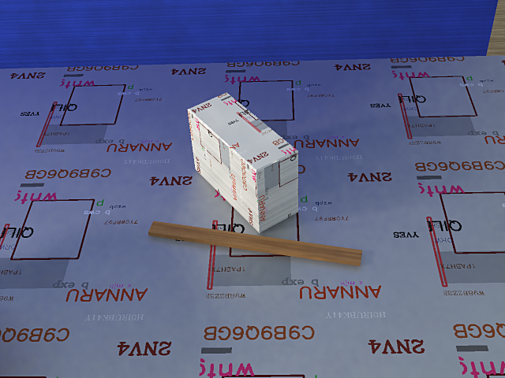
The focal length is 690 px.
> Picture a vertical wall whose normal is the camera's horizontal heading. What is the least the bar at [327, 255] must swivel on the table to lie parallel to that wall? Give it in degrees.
13
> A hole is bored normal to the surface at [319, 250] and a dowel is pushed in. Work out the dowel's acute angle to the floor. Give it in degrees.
90
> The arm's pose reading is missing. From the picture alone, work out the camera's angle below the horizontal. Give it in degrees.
43
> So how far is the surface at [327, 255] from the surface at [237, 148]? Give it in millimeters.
99
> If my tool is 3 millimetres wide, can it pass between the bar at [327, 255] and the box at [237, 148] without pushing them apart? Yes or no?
yes
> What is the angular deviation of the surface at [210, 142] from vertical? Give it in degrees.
0
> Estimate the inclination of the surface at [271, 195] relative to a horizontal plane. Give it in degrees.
90
